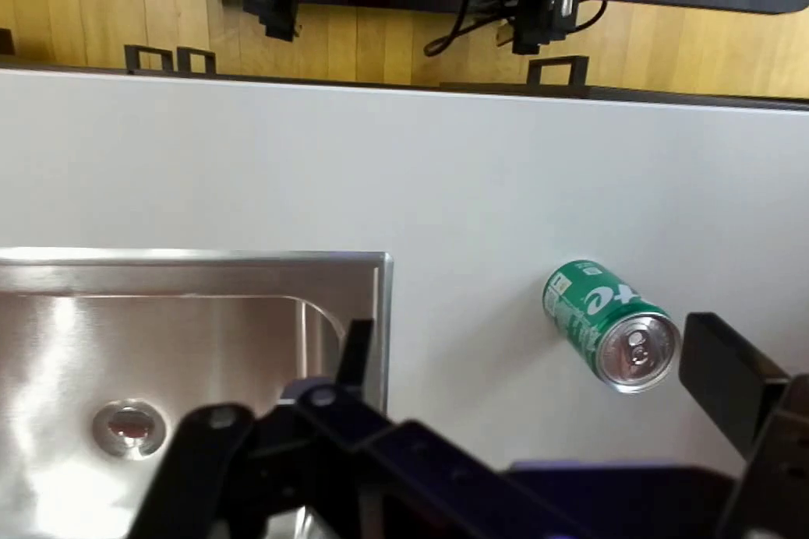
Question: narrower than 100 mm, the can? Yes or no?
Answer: Yes.

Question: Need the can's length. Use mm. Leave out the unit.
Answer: 106

